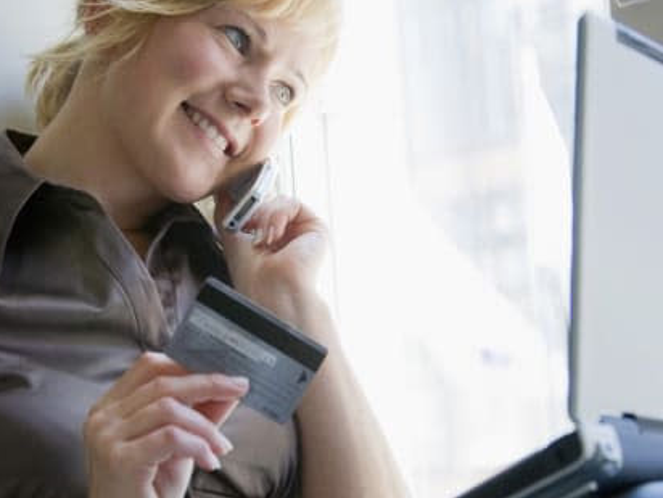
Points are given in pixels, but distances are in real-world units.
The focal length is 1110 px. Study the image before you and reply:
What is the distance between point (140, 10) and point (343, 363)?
47cm

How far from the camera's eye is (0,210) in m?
1.20

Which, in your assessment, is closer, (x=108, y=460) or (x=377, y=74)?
(x=108, y=460)

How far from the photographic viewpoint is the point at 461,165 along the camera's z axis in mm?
1512

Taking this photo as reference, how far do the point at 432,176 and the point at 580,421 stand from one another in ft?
2.86

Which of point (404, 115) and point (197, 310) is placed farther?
point (404, 115)

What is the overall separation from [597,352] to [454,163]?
0.82m

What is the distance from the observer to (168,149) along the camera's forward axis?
1.26 m

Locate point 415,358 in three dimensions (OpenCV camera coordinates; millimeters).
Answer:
(117, 151, 1533)

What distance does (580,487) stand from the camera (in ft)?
2.12

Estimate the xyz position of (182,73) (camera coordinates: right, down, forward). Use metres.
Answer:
(-0.17, -0.20, 1.24)

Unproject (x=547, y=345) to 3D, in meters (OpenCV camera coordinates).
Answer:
(0.28, 0.12, 1.41)

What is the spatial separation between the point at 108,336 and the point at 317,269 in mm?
302

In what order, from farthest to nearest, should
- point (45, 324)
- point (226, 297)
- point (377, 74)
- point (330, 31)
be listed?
point (377, 74)
point (330, 31)
point (45, 324)
point (226, 297)

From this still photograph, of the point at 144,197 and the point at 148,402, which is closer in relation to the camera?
the point at 148,402

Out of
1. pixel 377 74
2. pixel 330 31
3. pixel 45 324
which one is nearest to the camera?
pixel 45 324

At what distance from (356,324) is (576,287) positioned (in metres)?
0.91

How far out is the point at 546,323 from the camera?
141 centimetres

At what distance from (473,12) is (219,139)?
1.44 feet

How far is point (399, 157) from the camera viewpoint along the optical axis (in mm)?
1589

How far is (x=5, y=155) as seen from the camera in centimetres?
126

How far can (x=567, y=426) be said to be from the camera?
55.2 inches

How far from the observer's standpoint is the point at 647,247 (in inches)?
30.6
